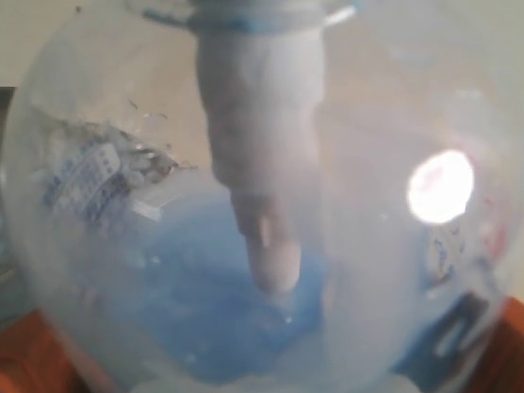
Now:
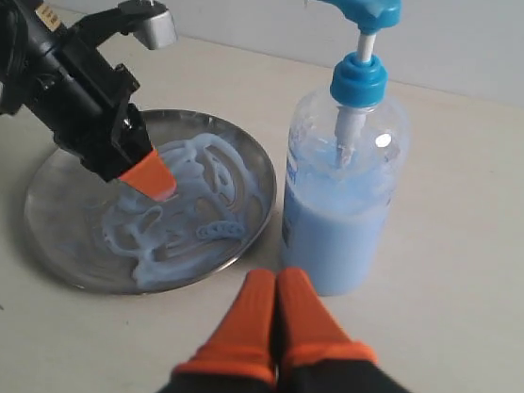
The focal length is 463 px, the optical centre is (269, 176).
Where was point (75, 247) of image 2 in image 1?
out of view
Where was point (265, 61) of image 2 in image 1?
hidden
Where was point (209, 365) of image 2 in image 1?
on the gripper
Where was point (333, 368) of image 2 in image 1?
on the gripper
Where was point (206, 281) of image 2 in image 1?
out of view
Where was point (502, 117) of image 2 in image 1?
out of view
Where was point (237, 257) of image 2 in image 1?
out of view
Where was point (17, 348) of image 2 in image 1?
out of view
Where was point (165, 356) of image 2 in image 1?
out of view
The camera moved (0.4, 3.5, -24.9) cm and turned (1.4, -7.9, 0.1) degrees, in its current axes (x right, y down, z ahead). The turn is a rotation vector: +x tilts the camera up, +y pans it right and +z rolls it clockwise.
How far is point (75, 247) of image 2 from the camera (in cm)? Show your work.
Match in image 1: out of view, so can't triangulate
Estimated depth ≈ 45.8 cm
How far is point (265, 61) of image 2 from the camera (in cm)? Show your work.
Match in image 1: hidden, so can't triangulate
Estimated depth ≈ 69.5 cm
